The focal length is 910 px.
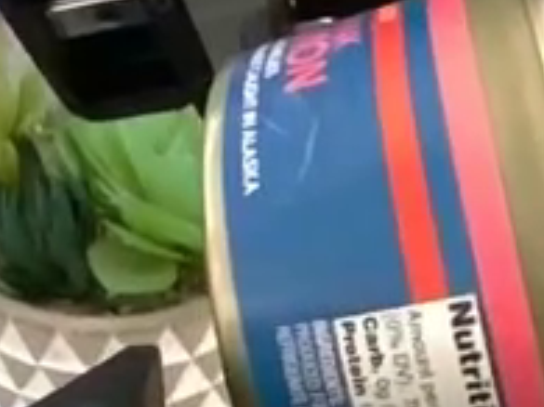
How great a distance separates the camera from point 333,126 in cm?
11.1

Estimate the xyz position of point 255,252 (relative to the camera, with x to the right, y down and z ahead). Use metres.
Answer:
(-0.002, 0.006, 0.110)

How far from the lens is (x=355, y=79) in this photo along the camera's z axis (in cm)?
11.4

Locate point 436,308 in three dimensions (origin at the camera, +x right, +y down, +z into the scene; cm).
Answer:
(1.8, 1.2, 10.0)

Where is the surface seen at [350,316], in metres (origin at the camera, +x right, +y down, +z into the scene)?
(0.009, 0.013, 0.104)

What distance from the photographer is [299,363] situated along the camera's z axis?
0.107m

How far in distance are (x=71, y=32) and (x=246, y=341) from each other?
0.110m

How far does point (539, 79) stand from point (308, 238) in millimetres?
32

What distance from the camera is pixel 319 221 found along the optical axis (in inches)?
4.22

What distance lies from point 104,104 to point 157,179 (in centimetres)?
10.3

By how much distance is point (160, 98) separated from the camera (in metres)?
0.201

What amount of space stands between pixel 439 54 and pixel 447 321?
3.3 cm

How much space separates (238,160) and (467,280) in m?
0.033

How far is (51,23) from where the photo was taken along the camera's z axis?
0.639 ft

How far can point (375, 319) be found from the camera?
0.103 m

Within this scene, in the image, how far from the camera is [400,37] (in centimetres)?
11.5

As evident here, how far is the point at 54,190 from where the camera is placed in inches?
12.09
